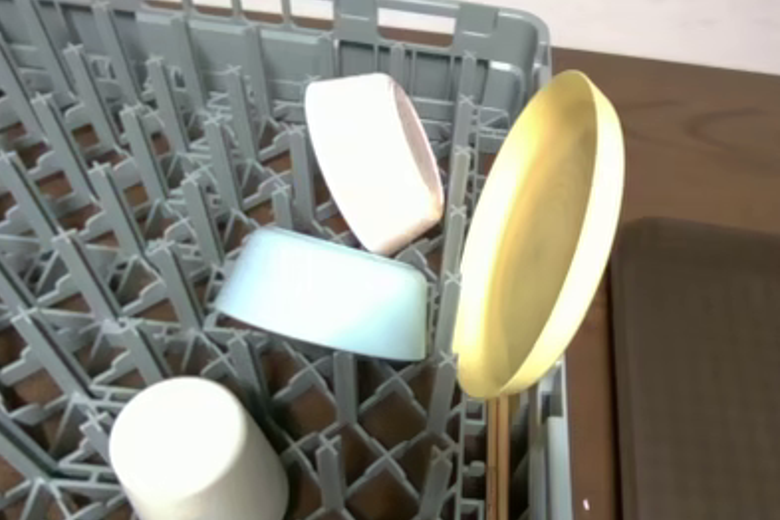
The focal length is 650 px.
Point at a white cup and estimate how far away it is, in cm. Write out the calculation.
Location: (195, 463)
Edge pixels: (135, 514), (261, 431)
Size in the image = √((261 - 135)² + (514 - 431)²) = 151 px
Real size ≈ 6.4 cm
Depth = focal length × real size / size in the image = 650 × 6.4 / 151 = 27.5 cm
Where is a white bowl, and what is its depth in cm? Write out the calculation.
Location: (374, 157)
Edge pixels: (342, 78), (410, 241)
Size in the image = √((410 - 342)² + (241 - 78)²) = 177 px
Real size ≈ 10.4 cm
Depth = focal length × real size / size in the image = 650 × 10.4 / 177 = 38.2 cm
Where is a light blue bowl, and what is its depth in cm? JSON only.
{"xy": [322, 294], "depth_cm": 31.2}
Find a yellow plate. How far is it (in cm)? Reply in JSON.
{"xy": [542, 223], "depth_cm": 38.9}
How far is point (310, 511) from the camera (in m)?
0.370
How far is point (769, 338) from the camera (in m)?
0.479
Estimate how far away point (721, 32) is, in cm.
63.6
